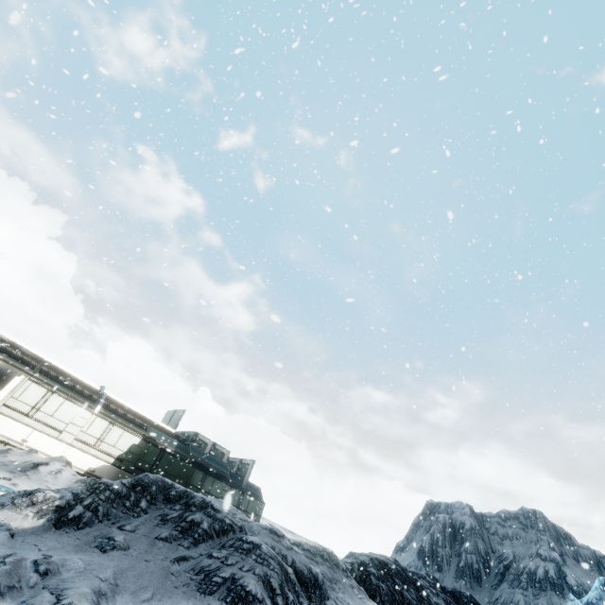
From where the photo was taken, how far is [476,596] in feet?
78.3

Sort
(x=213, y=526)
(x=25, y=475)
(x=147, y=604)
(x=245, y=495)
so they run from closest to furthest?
(x=147, y=604)
(x=213, y=526)
(x=25, y=475)
(x=245, y=495)

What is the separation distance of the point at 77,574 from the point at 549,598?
30872 mm

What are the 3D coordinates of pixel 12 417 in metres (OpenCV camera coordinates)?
(-14.05, 5.57, 14.66)

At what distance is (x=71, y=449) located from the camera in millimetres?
15938

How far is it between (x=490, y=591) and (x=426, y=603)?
1667cm

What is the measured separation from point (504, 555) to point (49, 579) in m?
36.6

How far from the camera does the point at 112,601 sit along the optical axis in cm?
296

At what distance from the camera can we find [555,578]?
2141cm

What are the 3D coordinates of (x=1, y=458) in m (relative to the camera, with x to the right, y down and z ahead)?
(-11.83, 6.15, 11.89)

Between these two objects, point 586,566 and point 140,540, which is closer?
point 140,540

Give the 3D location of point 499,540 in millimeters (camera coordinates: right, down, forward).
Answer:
(18274, 22043, 28047)

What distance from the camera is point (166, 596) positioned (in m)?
3.38

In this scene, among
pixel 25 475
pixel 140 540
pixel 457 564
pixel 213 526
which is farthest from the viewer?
pixel 457 564

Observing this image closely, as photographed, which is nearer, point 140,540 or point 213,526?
point 140,540

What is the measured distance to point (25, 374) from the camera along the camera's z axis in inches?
614

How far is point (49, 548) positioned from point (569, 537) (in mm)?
42605

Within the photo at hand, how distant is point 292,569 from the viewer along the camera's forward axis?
4801 millimetres

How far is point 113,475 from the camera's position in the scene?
17.0 meters

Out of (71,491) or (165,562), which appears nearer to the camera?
(165,562)

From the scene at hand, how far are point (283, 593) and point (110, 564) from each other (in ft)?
7.16

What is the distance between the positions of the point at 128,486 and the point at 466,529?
34.8m

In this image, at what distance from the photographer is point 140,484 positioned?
5.39 m
